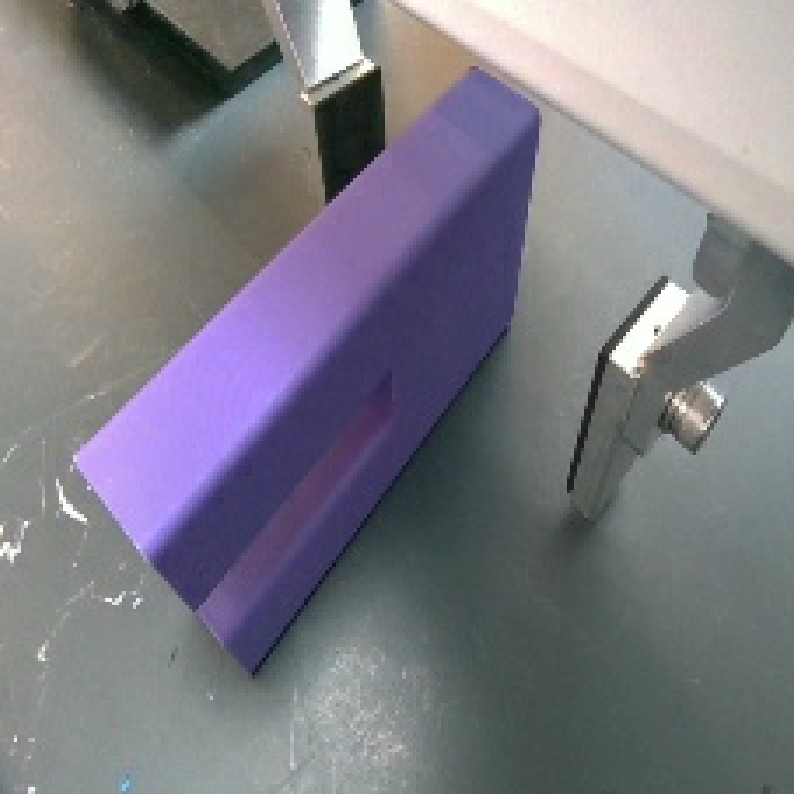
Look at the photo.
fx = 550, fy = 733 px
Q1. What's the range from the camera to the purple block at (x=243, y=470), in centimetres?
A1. Around 8.5 centimetres

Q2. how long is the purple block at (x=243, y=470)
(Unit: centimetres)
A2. Around 9.8 centimetres

